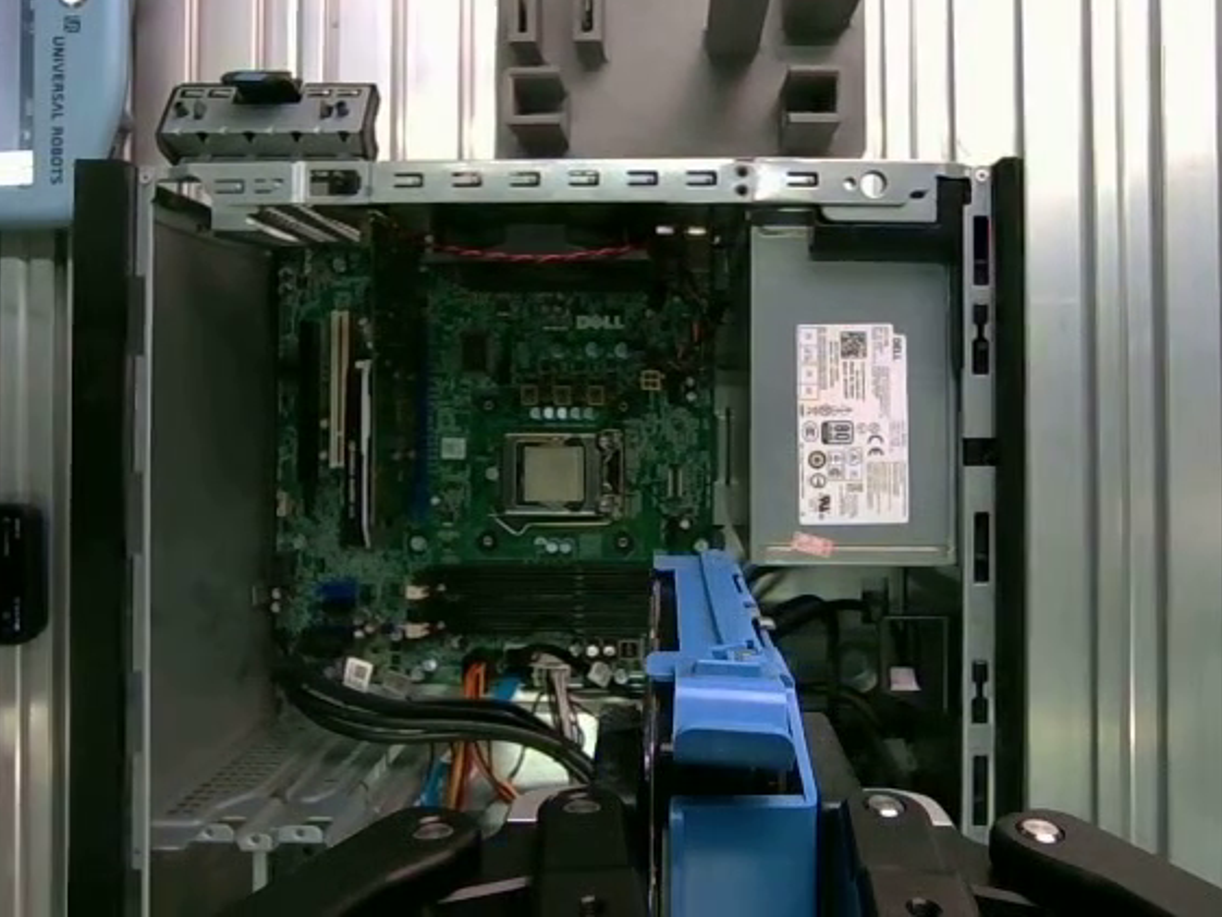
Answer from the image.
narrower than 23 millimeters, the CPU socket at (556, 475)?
No.
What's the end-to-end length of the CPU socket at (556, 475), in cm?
~6.5 centimeters.
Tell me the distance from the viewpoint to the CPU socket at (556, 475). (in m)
~0.470 meters.
